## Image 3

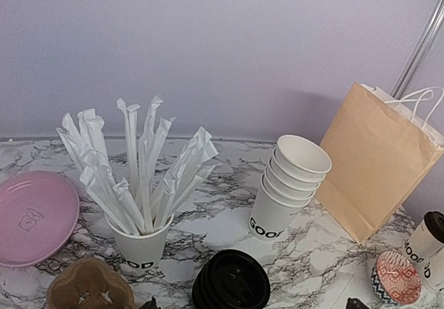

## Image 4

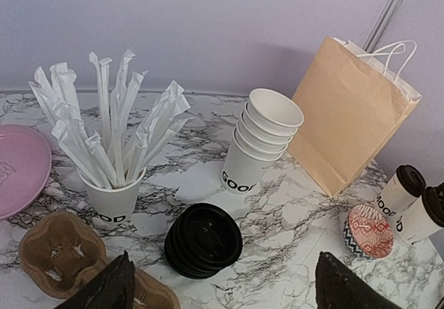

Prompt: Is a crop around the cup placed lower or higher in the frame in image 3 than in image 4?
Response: lower

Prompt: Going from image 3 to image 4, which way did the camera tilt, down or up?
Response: down

